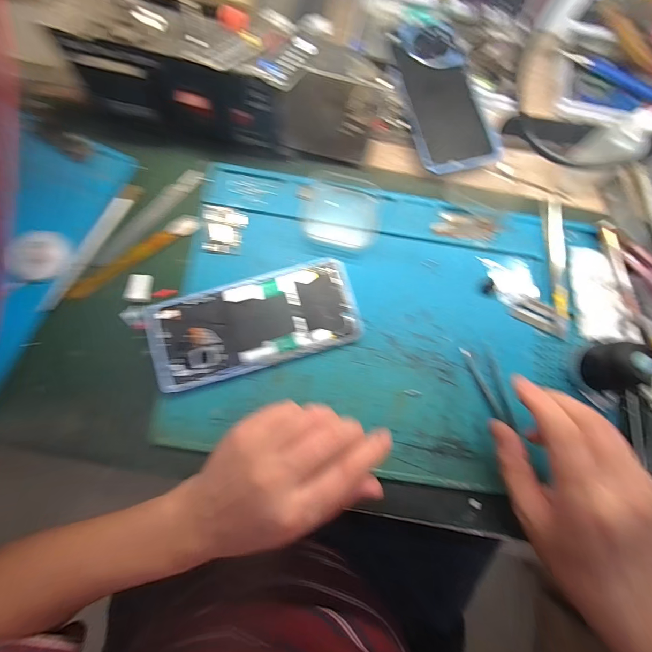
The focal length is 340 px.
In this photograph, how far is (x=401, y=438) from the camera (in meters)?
0.275

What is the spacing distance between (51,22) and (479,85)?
36.5 centimetres

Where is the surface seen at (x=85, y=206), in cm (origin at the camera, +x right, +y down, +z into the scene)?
(-20.8, -10.3, 29.1)

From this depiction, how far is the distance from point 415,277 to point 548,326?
125 mm

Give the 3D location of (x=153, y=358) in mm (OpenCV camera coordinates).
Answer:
(-137, 26, 266)

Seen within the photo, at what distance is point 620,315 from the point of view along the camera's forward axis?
0.295 metres

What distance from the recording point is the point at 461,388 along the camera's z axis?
28.4 cm

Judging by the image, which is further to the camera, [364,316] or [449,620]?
[449,620]

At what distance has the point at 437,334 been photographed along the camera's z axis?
0.294 meters

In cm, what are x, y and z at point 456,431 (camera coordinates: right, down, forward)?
(10.9, 8.7, 27.9)

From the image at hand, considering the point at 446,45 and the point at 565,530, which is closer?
the point at 565,530

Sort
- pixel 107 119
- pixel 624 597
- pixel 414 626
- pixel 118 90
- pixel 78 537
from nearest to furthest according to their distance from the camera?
pixel 624 597 < pixel 78 537 < pixel 118 90 < pixel 107 119 < pixel 414 626

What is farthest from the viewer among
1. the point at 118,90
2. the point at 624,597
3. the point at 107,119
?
the point at 107,119

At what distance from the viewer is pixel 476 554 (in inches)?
19.26

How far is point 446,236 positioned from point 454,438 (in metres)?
0.178

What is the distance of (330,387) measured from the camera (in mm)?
275

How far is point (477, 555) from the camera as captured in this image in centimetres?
48.9

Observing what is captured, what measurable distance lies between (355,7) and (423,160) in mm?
187

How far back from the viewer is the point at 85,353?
0.276 m

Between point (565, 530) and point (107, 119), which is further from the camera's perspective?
point (107, 119)

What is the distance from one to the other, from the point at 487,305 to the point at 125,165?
0.352 m

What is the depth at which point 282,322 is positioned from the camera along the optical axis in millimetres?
276

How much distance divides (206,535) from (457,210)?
33.0cm
